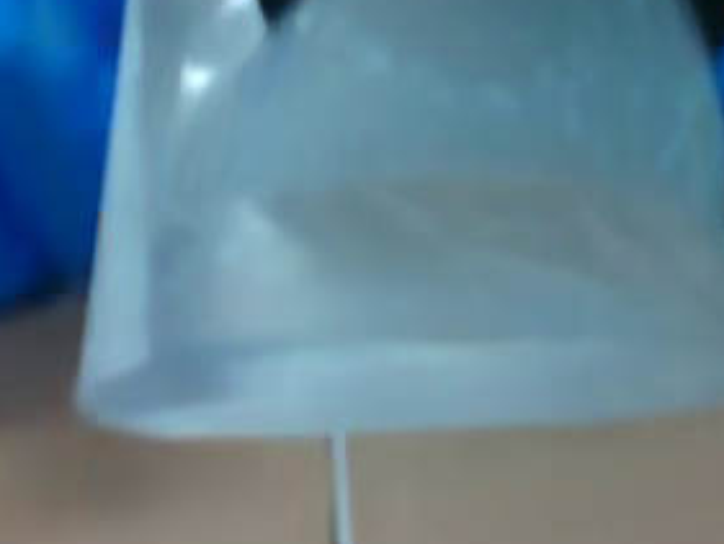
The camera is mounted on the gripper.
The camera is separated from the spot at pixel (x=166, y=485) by 30 centimetres.
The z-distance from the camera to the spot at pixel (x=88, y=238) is 29 centimetres.
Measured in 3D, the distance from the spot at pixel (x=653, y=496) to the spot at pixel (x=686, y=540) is 1 centimetre.
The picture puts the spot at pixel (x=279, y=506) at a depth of 29 centimetres.
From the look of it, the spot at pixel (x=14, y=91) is 24 centimetres from the camera.
